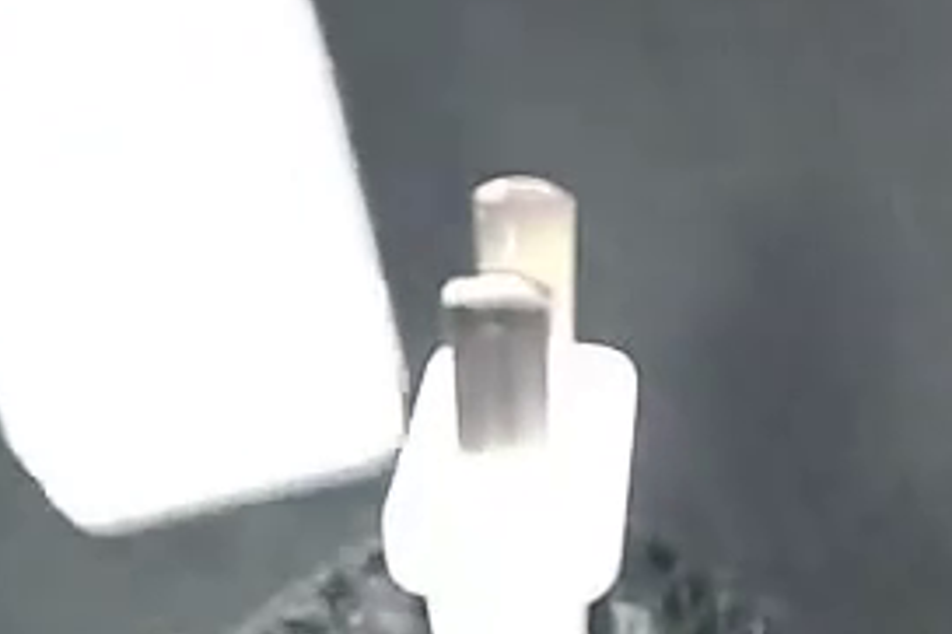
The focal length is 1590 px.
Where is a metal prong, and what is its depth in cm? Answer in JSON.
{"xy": [498, 313], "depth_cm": 11.5}
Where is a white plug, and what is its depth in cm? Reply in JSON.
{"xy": [505, 513], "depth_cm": 11.8}
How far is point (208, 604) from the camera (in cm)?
15.0
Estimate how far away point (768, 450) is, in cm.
15.0
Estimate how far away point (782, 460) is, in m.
0.15
